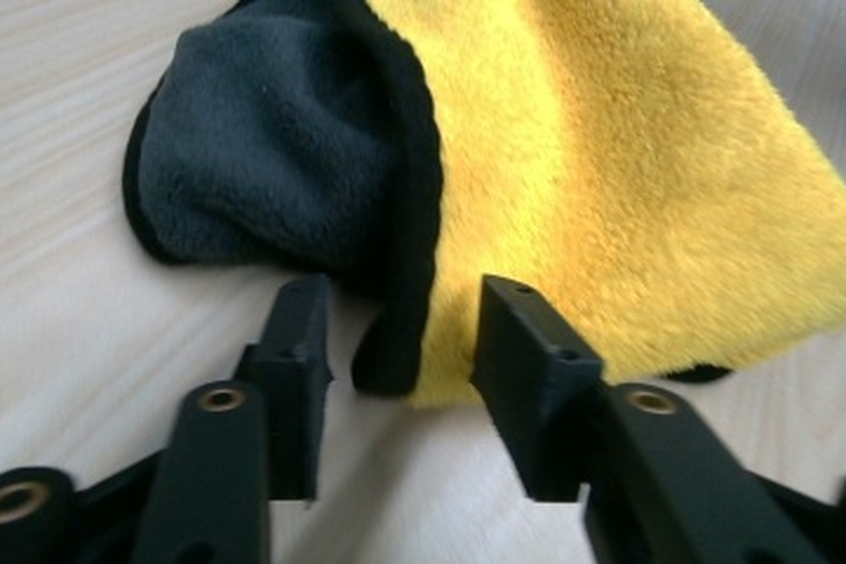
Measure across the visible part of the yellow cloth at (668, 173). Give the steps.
True span ~ 7.4 cm
Edge pixels: (442, 198), (823, 157)
Apparent span = sqrt((823 - 442)**2 + (198 - 157)**2) = 383 px
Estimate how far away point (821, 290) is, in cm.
9.4
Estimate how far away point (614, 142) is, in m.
0.12
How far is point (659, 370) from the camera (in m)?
0.10
